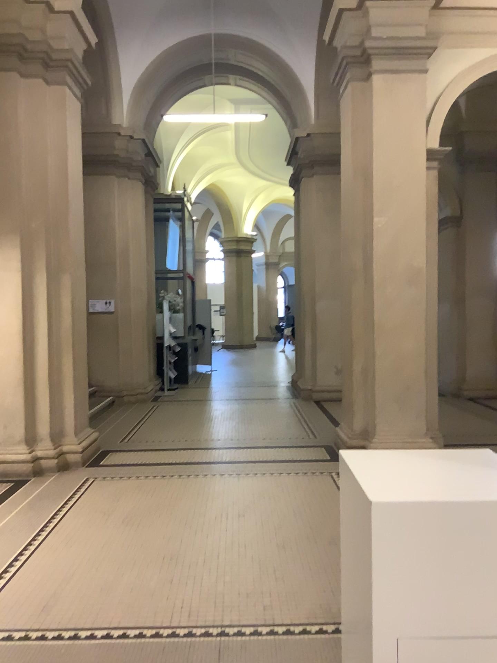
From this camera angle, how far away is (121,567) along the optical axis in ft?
11.2

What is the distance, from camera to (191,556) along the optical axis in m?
3.54

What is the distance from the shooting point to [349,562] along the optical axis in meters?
2.03

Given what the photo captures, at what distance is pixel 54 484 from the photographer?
197 inches

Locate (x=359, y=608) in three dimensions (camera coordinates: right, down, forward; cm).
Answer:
(40, 101, 194)

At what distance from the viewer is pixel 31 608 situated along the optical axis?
9.61 feet

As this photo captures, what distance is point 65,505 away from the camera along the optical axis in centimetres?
448

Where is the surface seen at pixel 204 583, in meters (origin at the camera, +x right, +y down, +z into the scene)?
(-0.25, 1.51, 3.21)

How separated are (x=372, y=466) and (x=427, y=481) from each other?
21cm

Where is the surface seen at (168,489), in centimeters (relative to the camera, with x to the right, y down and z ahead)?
(-70, 146, 485)

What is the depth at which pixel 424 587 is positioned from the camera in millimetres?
1634

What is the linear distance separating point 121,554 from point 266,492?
1484 millimetres

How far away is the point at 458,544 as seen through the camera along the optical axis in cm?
163

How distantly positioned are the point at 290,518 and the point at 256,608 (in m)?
1.23

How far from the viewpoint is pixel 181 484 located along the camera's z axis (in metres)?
4.98
